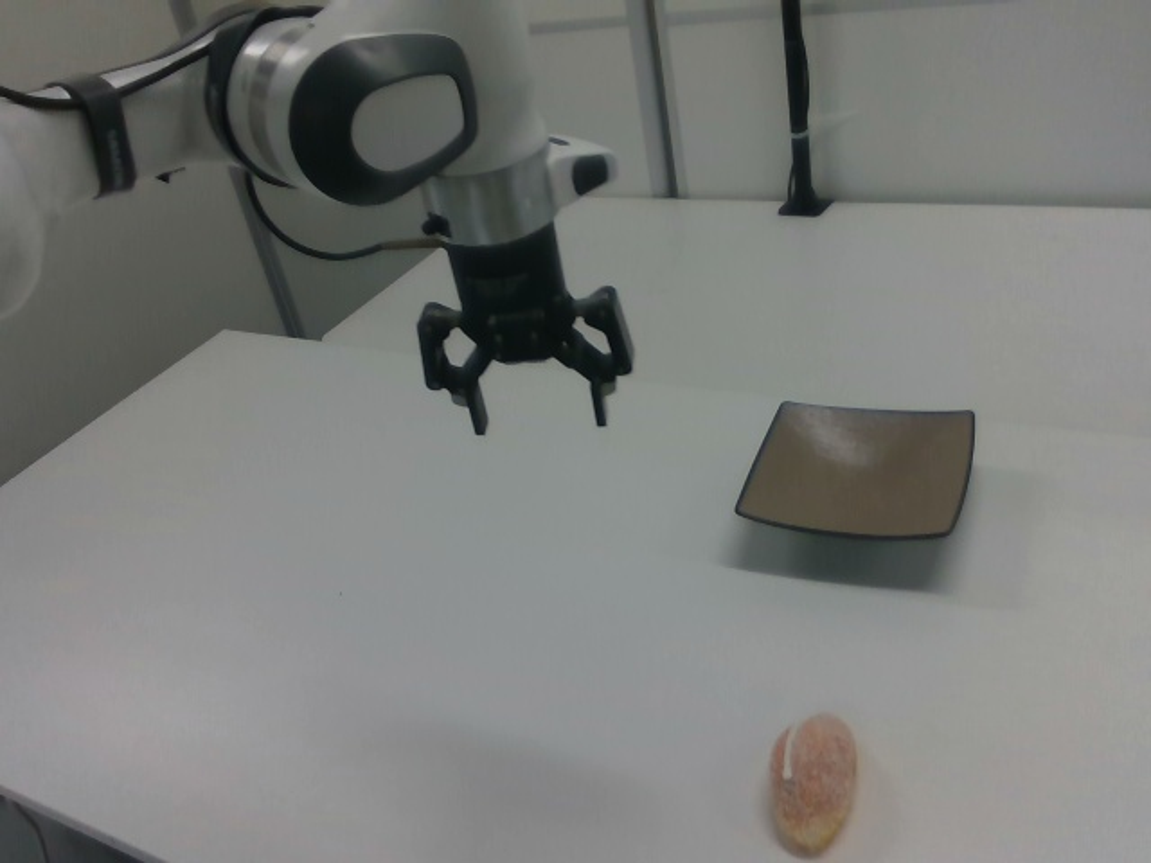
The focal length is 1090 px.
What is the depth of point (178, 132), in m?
0.638
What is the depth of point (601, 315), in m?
0.742
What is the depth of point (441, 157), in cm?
61.7
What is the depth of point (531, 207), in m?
0.682
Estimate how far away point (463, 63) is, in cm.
61.1
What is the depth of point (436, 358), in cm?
77.8
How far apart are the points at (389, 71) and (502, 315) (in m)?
0.192
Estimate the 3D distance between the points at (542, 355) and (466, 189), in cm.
14.6
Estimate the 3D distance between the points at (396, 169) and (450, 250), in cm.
12.3
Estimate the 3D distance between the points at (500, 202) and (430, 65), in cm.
10.4
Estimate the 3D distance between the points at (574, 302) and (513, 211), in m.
0.100
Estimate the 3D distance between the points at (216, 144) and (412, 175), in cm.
13.4
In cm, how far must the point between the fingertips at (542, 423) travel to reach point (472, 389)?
6.2
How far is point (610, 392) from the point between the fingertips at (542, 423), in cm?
6.3
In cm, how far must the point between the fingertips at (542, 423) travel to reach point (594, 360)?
6.6
